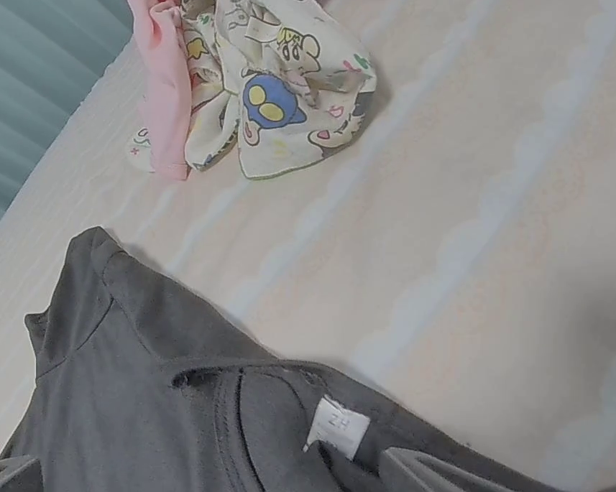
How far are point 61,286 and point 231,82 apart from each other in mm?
252

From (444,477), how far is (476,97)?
17.2cm

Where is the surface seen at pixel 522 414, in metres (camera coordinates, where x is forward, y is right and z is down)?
(0.112, 0.072, 0.052)

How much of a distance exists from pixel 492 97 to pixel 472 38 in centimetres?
5.3

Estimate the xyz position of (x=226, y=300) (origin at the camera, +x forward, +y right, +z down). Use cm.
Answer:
(20.5, -4.5, 3.1)

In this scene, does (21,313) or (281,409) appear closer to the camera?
(281,409)

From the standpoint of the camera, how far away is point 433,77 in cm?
20.6

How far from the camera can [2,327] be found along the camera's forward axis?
0.426 meters

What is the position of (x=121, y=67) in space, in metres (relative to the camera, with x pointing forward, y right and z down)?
(0.815, -0.445, -0.464)

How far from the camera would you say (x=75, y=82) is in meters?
1.209

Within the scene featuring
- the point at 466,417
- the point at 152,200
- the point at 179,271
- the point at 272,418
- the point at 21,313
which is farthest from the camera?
the point at 21,313

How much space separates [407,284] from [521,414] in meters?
0.066

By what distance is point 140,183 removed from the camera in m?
0.352

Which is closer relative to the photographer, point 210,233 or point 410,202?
point 410,202

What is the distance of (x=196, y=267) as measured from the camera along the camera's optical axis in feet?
0.764

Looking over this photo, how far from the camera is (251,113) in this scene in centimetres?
21.9

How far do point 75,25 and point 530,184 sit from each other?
156.7 centimetres

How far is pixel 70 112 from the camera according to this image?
48.86 inches

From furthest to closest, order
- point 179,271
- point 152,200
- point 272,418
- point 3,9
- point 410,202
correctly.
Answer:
point 3,9, point 152,200, point 179,271, point 410,202, point 272,418

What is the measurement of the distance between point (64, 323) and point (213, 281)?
18.2cm

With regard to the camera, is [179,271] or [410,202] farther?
[179,271]

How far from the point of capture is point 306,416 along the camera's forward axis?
147 mm

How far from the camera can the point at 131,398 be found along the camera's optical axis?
0.198 meters
